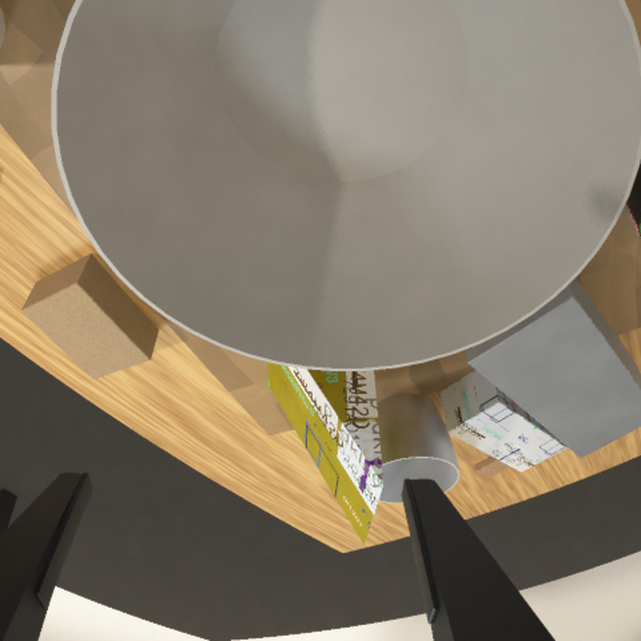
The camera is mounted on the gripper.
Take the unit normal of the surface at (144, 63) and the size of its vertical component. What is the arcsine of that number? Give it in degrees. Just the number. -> 29
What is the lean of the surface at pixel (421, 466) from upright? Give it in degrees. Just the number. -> 8
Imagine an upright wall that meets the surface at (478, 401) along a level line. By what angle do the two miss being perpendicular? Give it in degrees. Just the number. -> 90
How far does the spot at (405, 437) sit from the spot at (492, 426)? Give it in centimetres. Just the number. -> 8.1
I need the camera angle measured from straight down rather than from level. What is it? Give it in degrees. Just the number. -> 45
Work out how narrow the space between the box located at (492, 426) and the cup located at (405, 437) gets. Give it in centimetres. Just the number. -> 0.4
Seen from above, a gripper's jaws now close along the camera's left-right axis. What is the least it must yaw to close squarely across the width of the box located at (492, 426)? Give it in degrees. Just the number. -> 49
